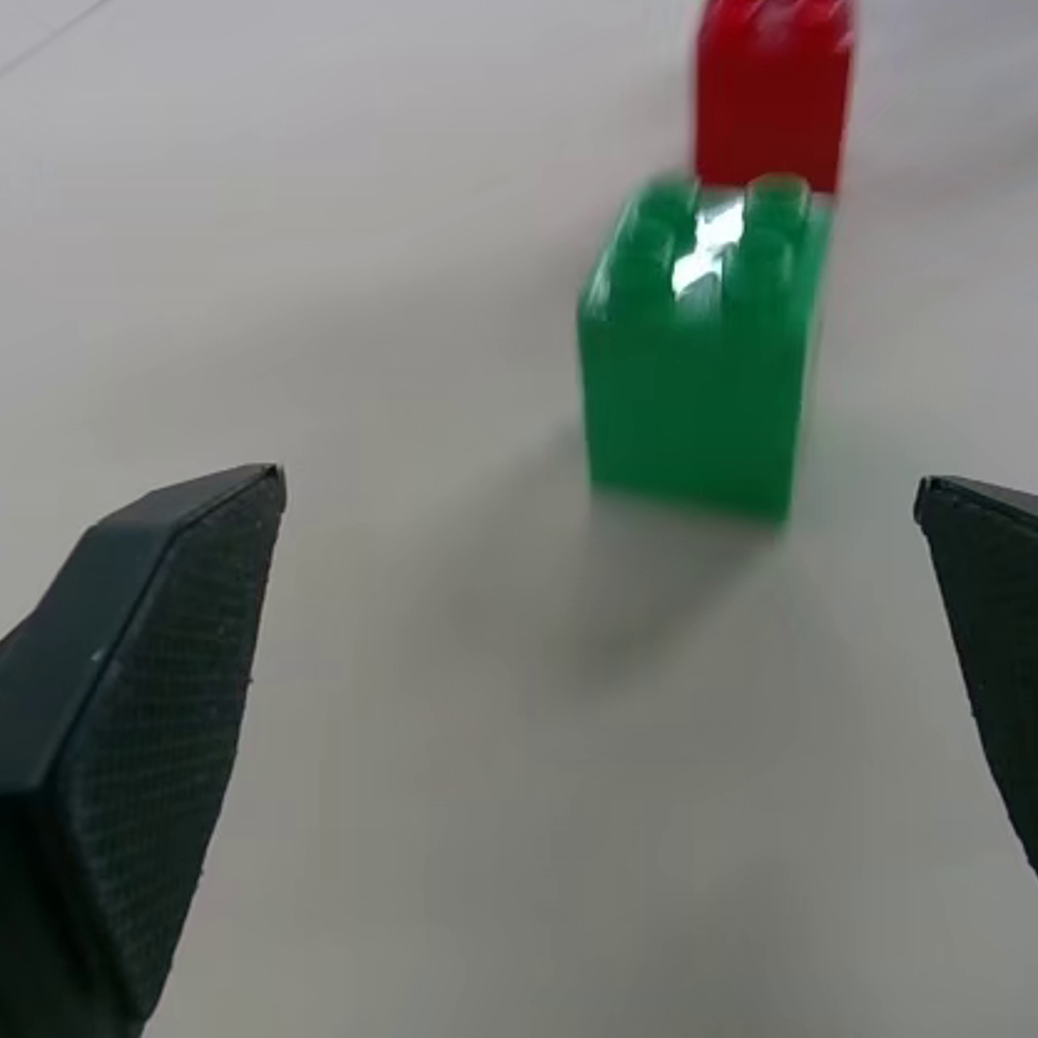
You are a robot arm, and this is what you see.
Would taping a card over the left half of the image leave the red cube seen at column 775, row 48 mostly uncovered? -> yes
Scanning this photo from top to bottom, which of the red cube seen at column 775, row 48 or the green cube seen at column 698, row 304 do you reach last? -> the green cube
